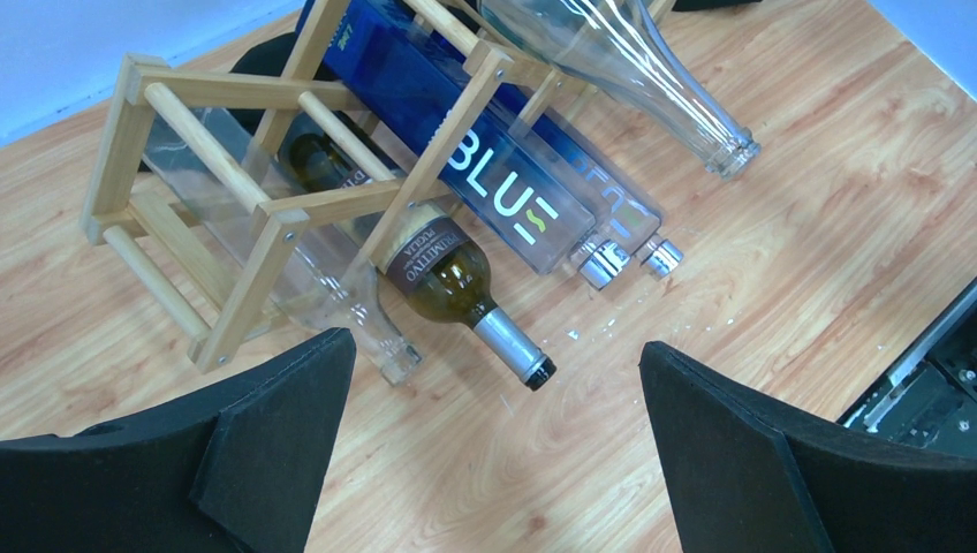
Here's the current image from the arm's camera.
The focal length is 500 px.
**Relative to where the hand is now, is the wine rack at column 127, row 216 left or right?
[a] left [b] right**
a

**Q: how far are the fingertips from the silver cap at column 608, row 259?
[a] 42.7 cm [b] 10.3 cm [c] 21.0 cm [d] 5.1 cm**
c

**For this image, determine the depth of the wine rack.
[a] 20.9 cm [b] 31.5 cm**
b

